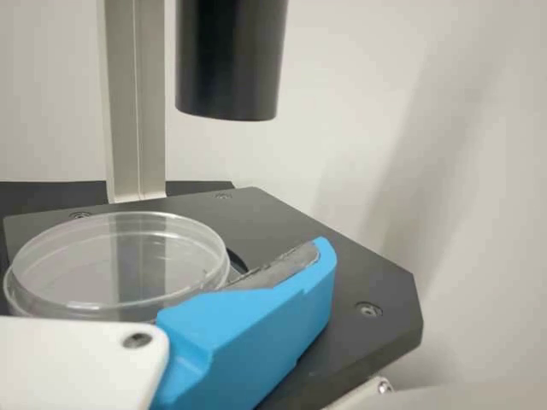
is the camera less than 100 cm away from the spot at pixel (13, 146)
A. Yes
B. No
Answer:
A
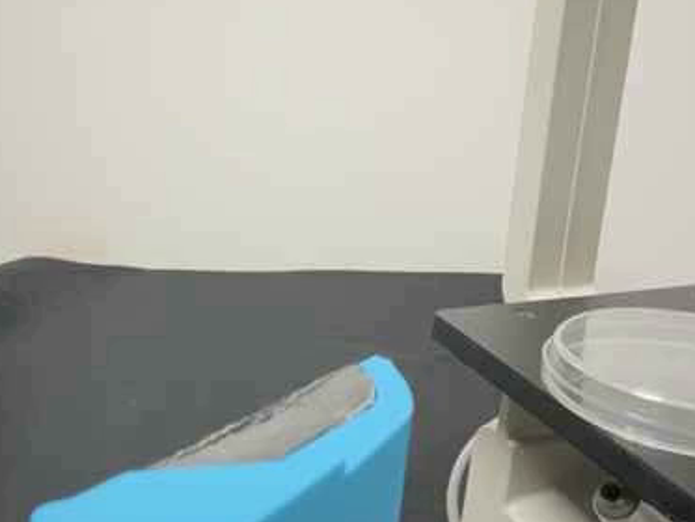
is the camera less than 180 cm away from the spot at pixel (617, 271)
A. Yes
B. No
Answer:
A
